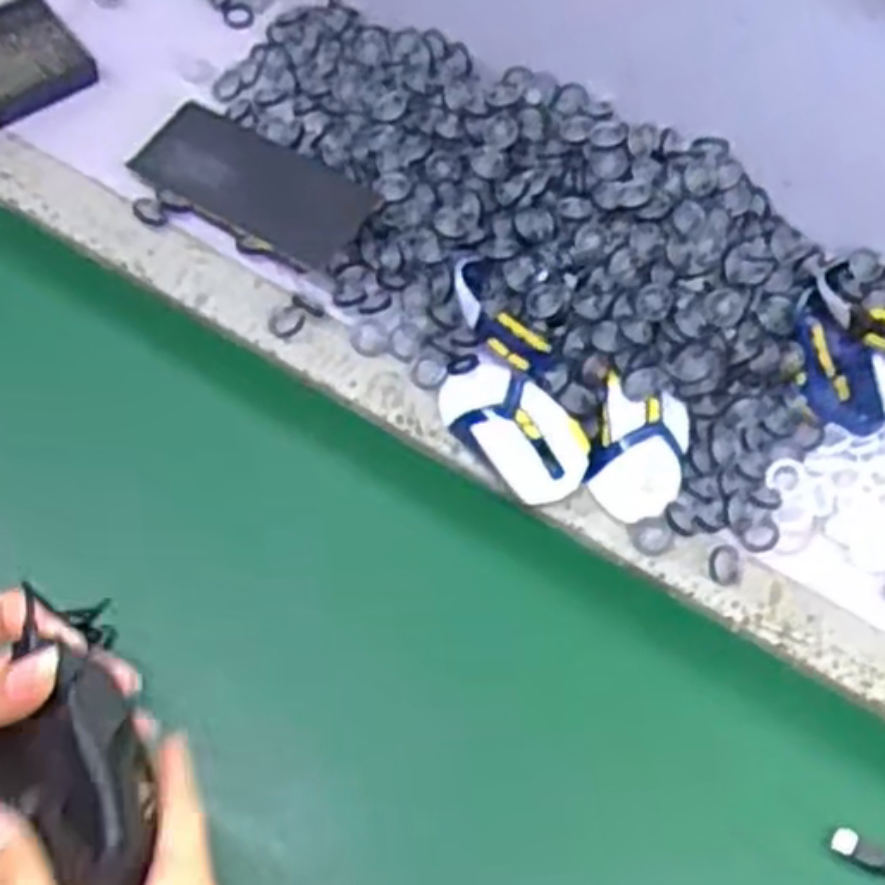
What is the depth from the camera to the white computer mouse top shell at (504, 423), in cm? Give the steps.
Opposite edges: (450, 373), (574, 492)
Actual size parallel to the image plane: about 11.9 cm
Apparent size = sqrt((574 - 450)^2 + (492 - 373)^2) = 172 px
Focal length: about 1130 px
Depth = focal length * actual size / apparent size = 1130 * 11.9 / 172 = 78.2 cm
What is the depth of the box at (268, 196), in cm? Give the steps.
Opposite edges: (157, 132), (355, 238)
Actual size parallel to the image plane: about 16.7 cm
Apparent size = sqrt((355 - 157)^2 + (238 - 132)^2) = 225 px
Depth = focal length * actual size / apparent size = 1130 * 16.7 / 225 = 83.9 cm
